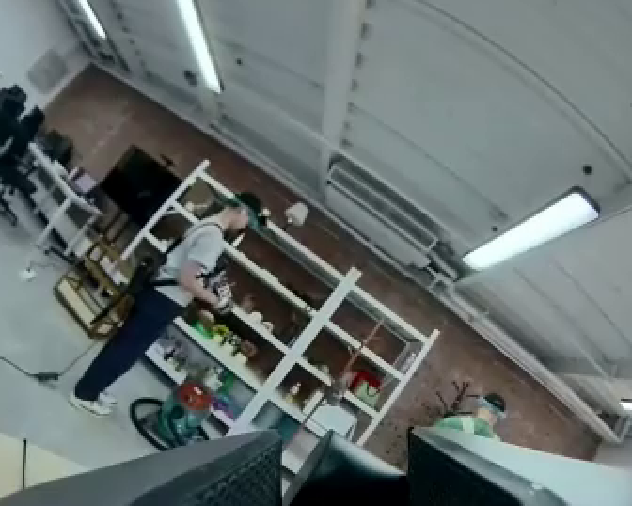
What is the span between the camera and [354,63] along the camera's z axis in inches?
71.73

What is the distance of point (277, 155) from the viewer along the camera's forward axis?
11.779ft

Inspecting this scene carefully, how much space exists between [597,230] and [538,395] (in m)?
2.89

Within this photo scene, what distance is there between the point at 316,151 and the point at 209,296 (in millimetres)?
2156

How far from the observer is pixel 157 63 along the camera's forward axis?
11.477 feet

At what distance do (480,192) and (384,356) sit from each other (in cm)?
194.2

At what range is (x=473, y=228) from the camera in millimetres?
2342

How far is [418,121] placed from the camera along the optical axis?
1.90 meters

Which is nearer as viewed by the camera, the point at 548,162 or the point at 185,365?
the point at 548,162

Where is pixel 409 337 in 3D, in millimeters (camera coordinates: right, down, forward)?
(963, 866, 2730)

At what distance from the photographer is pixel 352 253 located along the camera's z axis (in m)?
3.30

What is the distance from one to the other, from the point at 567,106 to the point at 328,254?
2.60m

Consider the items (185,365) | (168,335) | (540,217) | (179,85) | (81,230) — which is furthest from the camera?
(179,85)

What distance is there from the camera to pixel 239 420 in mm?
2133

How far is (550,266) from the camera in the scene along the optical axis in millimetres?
1904

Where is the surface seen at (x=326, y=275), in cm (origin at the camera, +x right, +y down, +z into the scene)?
(10.2, 22.4, 282.9)

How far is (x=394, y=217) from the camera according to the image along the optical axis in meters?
2.69

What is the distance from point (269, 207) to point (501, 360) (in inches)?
135.42

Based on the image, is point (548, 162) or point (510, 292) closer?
point (548, 162)

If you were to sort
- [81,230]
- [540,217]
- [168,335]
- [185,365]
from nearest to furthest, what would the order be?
[540,217]
[185,365]
[168,335]
[81,230]

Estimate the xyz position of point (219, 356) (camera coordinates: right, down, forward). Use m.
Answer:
(-0.887, 0.910, 2.383)

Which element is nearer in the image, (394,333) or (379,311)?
(379,311)

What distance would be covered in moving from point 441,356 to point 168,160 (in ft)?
13.16
